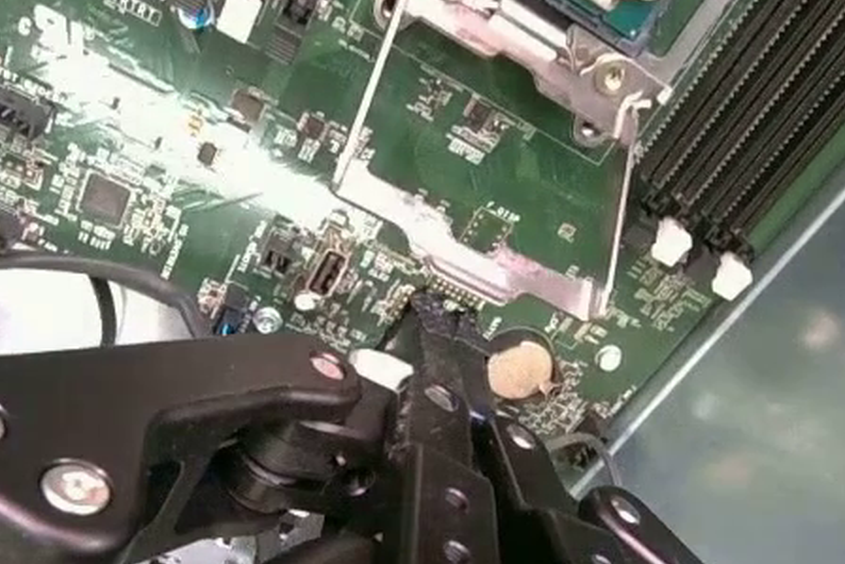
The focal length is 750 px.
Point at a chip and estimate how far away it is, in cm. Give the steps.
Position in the image: (106, 197)
Edges: (83, 192), (126, 206)
Size in the image = sqrt((126 - 83)^2 + (206 - 192)^2) = 45 px
Actual size ≈ 1.1 cm
Depth = focal length * actual size / size in the image = 750 * 1.1 / 45 = 18.3 cm
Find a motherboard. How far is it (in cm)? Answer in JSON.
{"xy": [563, 138], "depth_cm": 18.6}
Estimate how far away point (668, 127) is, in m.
0.183
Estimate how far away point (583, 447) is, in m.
0.235
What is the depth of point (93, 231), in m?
0.197
